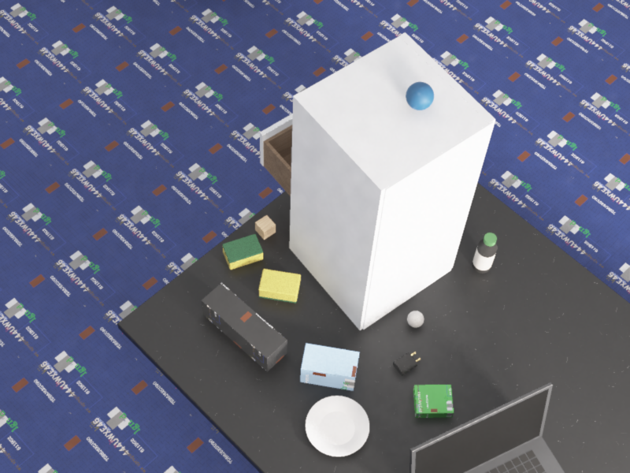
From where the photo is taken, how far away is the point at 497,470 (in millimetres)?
2334

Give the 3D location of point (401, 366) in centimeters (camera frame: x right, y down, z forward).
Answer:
(20.0, 30.3, 245.0)

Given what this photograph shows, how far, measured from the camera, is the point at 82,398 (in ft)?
10.262

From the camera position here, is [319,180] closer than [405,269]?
Yes

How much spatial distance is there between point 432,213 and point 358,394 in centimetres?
47.5

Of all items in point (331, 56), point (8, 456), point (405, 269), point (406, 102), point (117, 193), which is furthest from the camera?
point (331, 56)

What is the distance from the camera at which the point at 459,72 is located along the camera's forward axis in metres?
3.836

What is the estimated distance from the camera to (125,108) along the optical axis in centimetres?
369.8

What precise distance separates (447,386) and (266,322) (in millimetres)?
442

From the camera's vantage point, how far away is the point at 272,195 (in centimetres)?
352.9

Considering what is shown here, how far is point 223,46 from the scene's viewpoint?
152.03 inches

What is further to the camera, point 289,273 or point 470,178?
point 289,273

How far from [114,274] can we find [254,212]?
50.1 cm

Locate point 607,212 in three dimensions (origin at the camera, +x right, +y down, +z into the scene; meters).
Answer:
(0.982, -0.081, 3.537)

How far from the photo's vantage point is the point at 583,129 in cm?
371.7

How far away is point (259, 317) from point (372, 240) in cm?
41.3

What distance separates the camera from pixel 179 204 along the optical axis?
3.497 m
